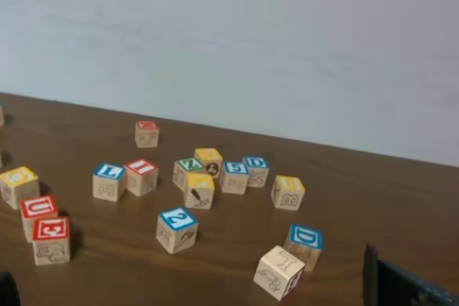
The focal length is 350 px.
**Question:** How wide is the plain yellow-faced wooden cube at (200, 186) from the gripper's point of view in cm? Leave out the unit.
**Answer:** 3.4

